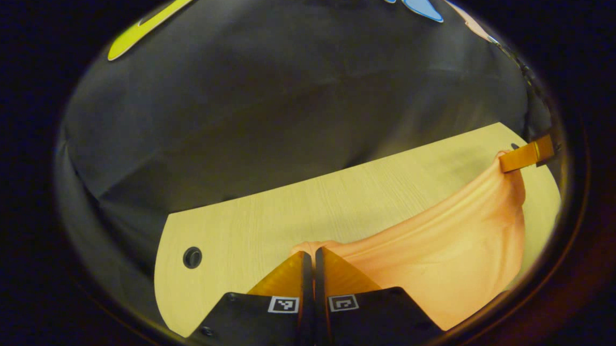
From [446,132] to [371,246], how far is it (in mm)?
463

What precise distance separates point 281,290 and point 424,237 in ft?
0.71

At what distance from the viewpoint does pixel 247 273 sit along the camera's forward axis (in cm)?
23.3

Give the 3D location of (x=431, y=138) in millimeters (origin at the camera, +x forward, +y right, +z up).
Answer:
(390, 353, 112)

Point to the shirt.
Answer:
[448,248]

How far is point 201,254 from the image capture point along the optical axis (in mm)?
272

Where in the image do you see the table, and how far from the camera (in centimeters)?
(267, 216), 32.8 centimeters

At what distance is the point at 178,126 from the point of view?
26.1 cm

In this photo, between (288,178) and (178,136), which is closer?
(178,136)

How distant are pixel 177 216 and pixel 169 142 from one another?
254 millimetres

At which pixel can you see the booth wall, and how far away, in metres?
(267, 98), 0.273 metres

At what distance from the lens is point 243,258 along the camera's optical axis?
10.22 inches

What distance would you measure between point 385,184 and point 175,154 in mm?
460

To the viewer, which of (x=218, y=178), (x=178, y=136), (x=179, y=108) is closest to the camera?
(x=179, y=108)

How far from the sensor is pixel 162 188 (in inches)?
13.40

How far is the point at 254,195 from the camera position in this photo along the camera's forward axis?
0.38m

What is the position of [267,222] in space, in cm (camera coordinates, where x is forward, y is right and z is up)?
(31.7, -7.9, -10.9)

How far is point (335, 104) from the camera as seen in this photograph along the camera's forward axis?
1.002ft

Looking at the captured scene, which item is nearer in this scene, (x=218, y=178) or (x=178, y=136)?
(x=178, y=136)

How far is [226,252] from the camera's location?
27.3 centimetres
